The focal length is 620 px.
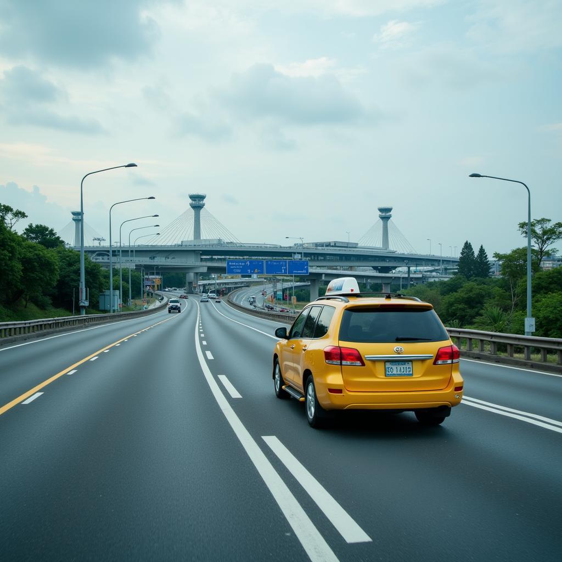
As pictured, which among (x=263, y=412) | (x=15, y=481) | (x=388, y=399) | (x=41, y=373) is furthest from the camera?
(x=41, y=373)

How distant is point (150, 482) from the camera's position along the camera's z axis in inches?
217

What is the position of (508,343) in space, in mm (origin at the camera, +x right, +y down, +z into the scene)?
(6245, 1710, 16984)

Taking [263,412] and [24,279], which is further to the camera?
[24,279]

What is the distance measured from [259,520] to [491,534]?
64.5 inches

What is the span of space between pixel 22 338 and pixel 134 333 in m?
6.72

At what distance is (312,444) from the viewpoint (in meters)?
7.12

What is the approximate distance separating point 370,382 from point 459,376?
3.91ft

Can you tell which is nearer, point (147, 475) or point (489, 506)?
point (489, 506)

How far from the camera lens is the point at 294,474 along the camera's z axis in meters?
5.81

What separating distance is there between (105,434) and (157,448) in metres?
1.03

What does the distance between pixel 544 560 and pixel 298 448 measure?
11.0ft

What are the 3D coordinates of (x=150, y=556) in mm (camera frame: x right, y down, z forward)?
(-831, 1748, 3930)

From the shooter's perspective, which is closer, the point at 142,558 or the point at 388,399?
the point at 142,558

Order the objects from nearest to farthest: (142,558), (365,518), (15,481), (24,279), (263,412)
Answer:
(142,558), (365,518), (15,481), (263,412), (24,279)

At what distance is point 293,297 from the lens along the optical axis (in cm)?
7994

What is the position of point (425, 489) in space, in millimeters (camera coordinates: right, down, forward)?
(1252, 1803, 5355)

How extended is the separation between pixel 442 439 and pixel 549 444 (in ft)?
3.84

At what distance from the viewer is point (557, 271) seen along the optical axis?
237ft

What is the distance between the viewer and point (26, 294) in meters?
69.6

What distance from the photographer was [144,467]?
6.01 meters

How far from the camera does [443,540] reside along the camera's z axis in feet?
13.8

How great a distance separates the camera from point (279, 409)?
31.1 ft
